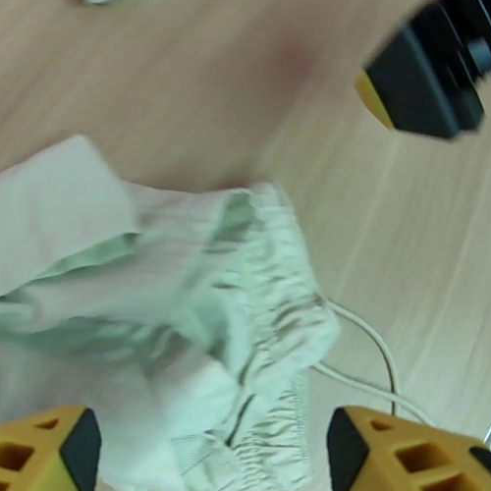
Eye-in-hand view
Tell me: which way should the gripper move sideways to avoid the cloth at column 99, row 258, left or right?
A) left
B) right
B
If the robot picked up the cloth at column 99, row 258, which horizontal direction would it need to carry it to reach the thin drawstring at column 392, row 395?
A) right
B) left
A
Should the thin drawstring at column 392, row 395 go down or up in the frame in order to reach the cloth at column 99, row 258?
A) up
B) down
A
